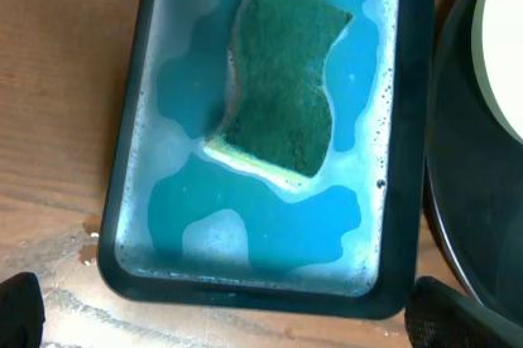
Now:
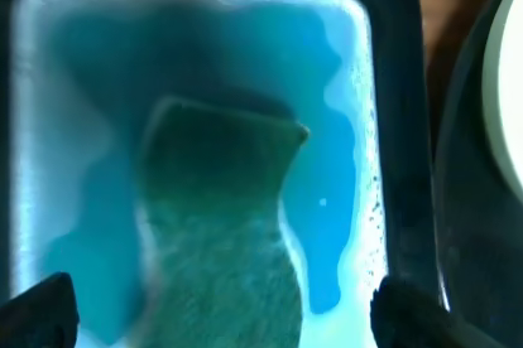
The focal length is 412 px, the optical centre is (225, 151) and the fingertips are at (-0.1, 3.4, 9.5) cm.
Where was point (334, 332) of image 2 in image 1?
[346, 168]
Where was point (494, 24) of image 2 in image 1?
out of view
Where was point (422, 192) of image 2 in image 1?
[422, 72]
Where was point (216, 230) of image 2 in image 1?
[285, 62]
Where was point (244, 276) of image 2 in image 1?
[298, 98]
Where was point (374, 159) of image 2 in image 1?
[391, 56]
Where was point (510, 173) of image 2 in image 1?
[485, 85]
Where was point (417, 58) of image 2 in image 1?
out of view
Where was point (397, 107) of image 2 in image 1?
[411, 23]
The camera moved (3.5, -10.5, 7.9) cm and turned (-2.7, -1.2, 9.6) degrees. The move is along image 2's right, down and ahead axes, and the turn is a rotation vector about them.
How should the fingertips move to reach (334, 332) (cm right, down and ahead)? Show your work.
Match in image 1: (346, 168)
Lens distortion: small
Without the rotation = (346, 168) rotated by (2.7, 1.2, -9.6) degrees = (355, 127)
Disparity in y = 127 - 332 = -205 px
Pixels from centre = 127 - 151 = -24 px
Depth = (focal length * move down - pixels from centre * move ahead) / disparity = (412 * (-10.5) - (-24) * 7.9) / (-205) = (-4326 - (-189.6)) / (-205) = -4136.4 / (-205) = 20.2 cm
Right of the camera = (x - centre x) * depth / focal length = (334 - 225) * 20.2 / 412 = 5.3 cm
Down from the camera = (y - centre y) * depth / focal length = (332 - 151) * 20.2 / 412 = 8.9 cm
Offset = (right, down, depth) - fingertips = (5.3, 8.9, 20.2) - (-0.1, 3.4, 9.5) = (5.4, 5.5, 10.7) cm
Between the fingers? no
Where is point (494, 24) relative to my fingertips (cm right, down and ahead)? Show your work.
Match in image 1: out of view, so can't triangulate
Estimated depth ≈ 20.6 cm
Right of the camera ≈ 13.6 cm
Down from the camera ≈ -6.5 cm
Offset = (right, down, depth) - fingertips = (13.6, -6.5, 20.6) - (-0.1, 3.4, 9.5) = (13.7, -9.9, 11.1) cm
Between the fingers? no
